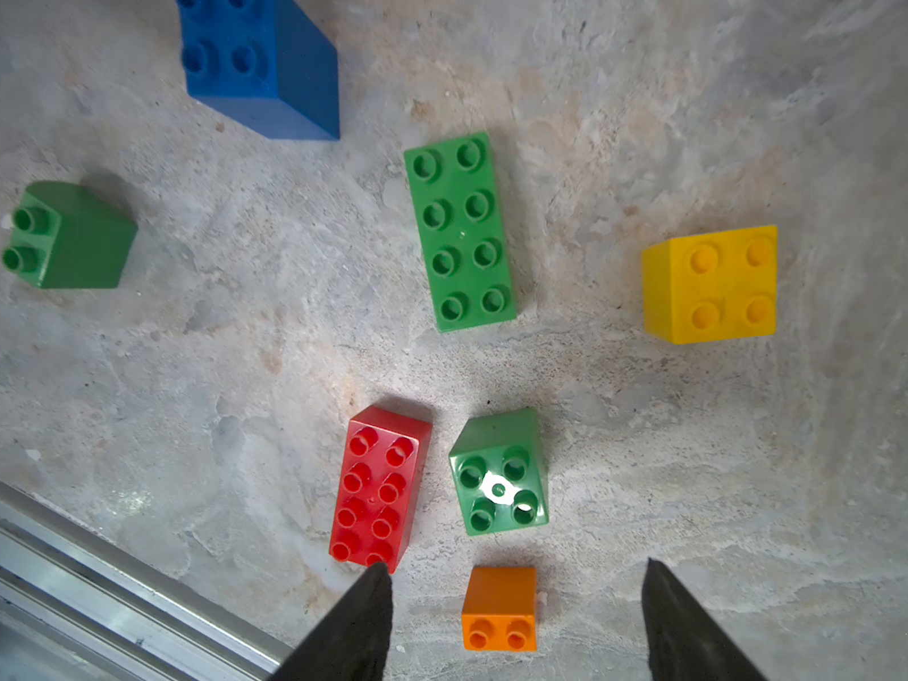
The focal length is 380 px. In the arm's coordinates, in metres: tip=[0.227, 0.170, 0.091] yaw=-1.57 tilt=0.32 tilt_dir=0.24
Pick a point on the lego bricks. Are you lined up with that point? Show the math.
Lego bricks: at (459, 230)
Where the gripper would land: (523, 490)
Error right in the image: about -0.026 m
Error up in the image: about 0.089 m
Image right, in the arm's axes = (cos(yaw), sin(yaw)) = (cos(-1.57), sin(-1.57)) = (0.001, -1.000)
Image up, in the arm's axes = (-sin(yaw), cos(yaw)) = (1.000, 0.001)
Move = error right * image right + error up * image up = -0.026 * (0.001, -1.000) + 0.089 * (1.000, 0.001) = (0.089, 0.026) m
New position = tip + move = (0.227, 0.170) + (0.089, 0.026) = (0.316, 0.196) m
Distance to move = sqrt(0.089^2 + 0.026^2) = 0.093 m
Lined up (within 0.02 m)? 0.093 >= 0.02, so no
